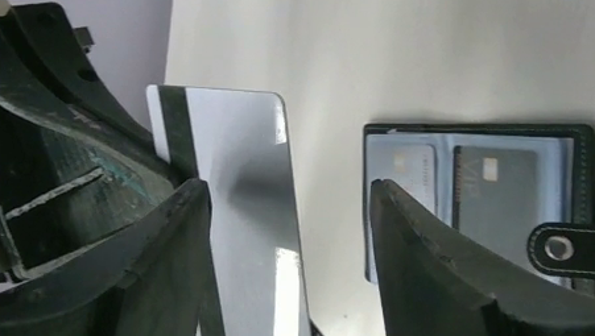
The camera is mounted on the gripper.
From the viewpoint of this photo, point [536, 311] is 66 millimeters away.
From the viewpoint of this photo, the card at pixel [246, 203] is 150 millimeters away.
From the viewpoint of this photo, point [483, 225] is 286 millimeters away.
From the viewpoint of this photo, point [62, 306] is 70 millimeters away.
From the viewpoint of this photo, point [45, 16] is 221 millimeters away.
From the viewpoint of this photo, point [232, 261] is 160 millimeters away.
